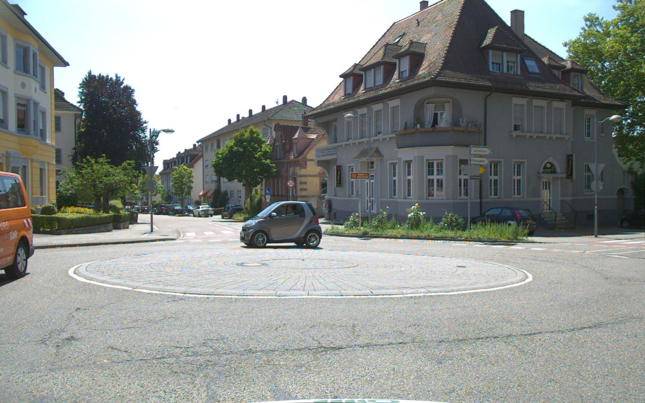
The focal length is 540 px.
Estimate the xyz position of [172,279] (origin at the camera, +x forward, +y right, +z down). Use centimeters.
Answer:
(960, -275, 137)

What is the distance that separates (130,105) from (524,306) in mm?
51468

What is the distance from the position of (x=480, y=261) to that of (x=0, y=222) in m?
10.9

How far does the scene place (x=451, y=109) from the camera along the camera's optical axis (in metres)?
32.8

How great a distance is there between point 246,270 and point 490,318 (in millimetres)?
5756

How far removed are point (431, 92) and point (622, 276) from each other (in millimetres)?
21427

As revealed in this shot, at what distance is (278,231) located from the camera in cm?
1841

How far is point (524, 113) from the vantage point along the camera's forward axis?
114 ft

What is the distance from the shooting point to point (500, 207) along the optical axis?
1151 inches

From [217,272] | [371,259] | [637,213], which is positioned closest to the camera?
[217,272]

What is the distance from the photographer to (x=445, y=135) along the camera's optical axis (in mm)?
31118

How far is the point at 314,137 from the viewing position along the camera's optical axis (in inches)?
2116

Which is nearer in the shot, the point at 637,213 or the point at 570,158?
the point at 570,158

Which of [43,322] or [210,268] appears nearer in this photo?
[43,322]

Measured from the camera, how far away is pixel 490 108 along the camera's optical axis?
33.3m

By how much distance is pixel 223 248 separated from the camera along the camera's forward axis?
1786 centimetres

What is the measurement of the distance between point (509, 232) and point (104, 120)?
1642 inches

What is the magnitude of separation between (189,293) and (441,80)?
2510cm

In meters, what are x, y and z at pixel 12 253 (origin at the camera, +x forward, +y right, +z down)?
(9.61, -5.59, 0.93)

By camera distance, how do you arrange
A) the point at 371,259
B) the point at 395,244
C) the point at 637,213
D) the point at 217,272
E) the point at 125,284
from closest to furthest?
the point at 125,284
the point at 217,272
the point at 371,259
the point at 395,244
the point at 637,213

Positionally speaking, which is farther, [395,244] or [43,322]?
[395,244]

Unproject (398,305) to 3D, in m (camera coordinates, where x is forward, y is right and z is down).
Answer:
(7.42, 0.96, 1.40)

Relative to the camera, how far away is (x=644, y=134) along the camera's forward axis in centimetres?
4184
